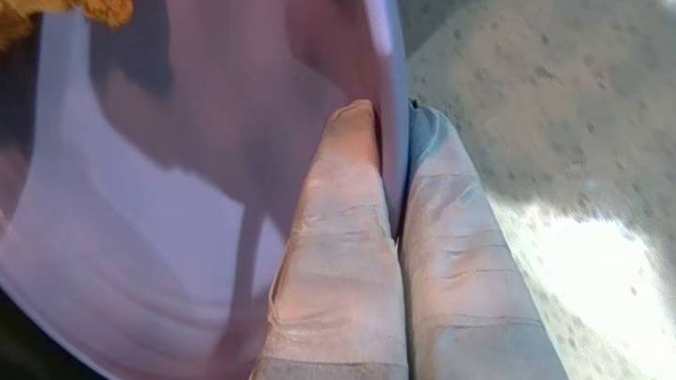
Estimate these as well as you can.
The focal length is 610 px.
1. Camera distance of the spot at 219,231? Round it. Tell me briefly.
The z-distance from the camera to the spot at 219,231 is 19 centimetres.
2. The spot at 552,276 is how far from the spot at 661,9? Round it. Tell me briefly.
The distance separating the spot at 661,9 and the spot at 552,276 is roughly 9 centimetres.
3. Give an estimate of the distance between the spot at 125,214 and the plate @ 173,193. Round it. Tell me briefly.
Measured point to point, the spot at 125,214 and the plate @ 173,193 are 2 centimetres apart.
